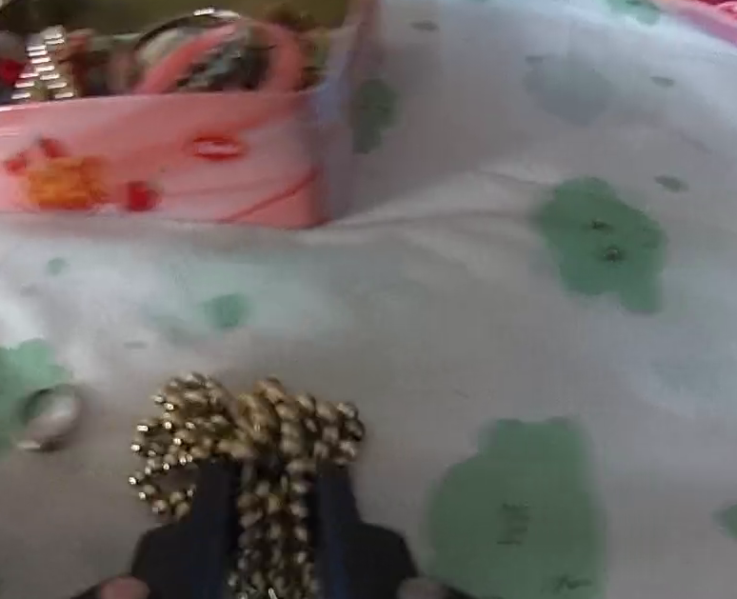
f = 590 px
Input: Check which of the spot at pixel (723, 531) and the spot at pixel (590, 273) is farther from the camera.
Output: the spot at pixel (590, 273)
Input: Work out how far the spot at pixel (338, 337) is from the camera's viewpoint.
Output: 15.4 centimetres
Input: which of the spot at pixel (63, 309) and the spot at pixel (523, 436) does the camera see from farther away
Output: the spot at pixel (63, 309)
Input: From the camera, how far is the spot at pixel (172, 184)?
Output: 17.4 centimetres
